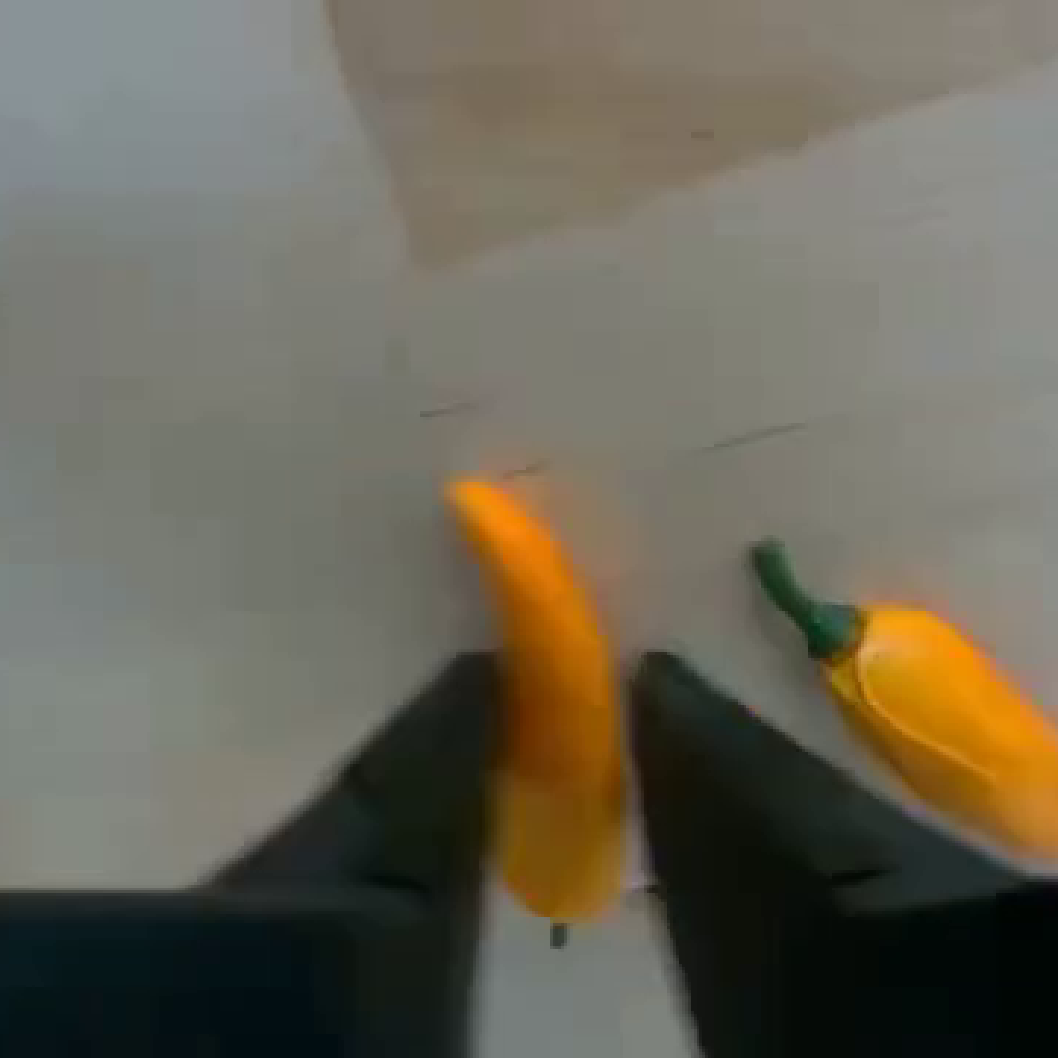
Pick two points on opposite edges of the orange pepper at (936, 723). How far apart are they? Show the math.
Physical span ~ 1.6 cm
Edge pixels: (897, 768), (991, 662)
Span in pixels = sqrt((991 - 897)**2 + (768 - 662)**2) = 142 px
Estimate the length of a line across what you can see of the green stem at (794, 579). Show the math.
Physical span ~ 1.5 cm
Edge pixels: (765, 540), (848, 650)
Span in pixels = sqrt((848 - 765)**2 + (650 - 540)**2) = 138 px
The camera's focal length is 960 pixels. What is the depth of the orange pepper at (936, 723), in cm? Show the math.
Depth = focal length * physical span / span in pixels = 960 * 1.6 / 142 = 10.8 cm
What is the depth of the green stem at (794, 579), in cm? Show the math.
Depth = focal length * physical span / span in pixels = 960 * 1.5 / 138 = 10.4 cm
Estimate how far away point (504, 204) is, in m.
0.09
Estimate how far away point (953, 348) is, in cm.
9.2
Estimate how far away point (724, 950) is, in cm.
7.7
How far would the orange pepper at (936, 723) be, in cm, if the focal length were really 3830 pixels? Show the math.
Depth = focal length * physical span / span in pixels = 3830 * 1.6 / 142 = 43.2 cm
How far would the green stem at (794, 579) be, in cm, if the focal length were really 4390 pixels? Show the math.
Depth = focal length * physical span / span in pixels = 4390 * 1.5 / 138 = 47.7 cm
